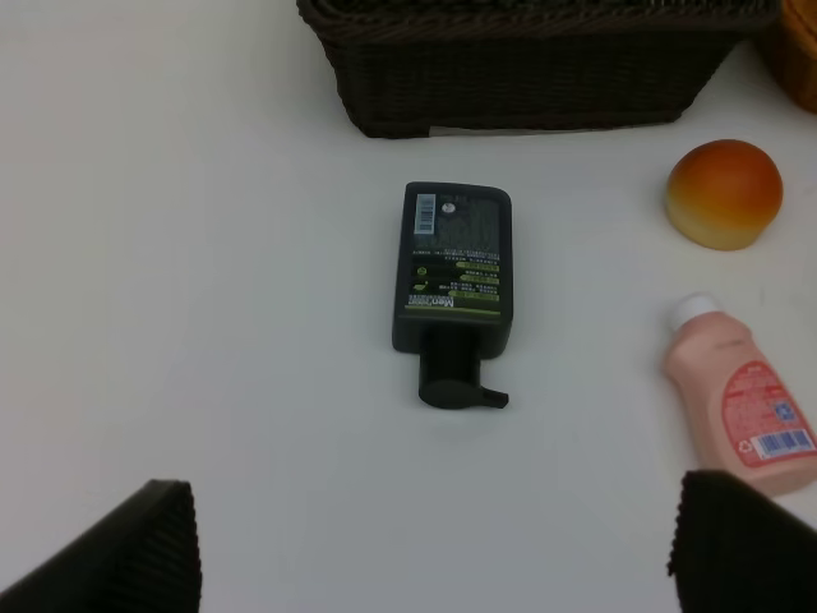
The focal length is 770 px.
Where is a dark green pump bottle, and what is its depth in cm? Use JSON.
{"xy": [453, 276], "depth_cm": 41.7}
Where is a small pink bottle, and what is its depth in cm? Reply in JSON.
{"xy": [744, 401], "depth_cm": 38.5}
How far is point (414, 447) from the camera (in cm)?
39.8
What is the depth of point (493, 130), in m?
0.54
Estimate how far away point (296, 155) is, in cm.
51.2
